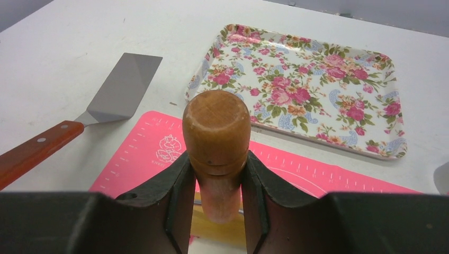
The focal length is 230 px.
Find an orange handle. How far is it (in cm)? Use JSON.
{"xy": [20, 159], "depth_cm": 19.3}
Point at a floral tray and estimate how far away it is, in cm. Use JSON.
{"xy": [314, 87], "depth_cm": 35.5}
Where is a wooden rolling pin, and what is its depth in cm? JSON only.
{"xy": [215, 117], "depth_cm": 9.0}
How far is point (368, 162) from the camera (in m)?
0.285
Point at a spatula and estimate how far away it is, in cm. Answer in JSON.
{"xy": [116, 100], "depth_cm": 33.8}
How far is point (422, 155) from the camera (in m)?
0.292
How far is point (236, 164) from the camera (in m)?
0.104
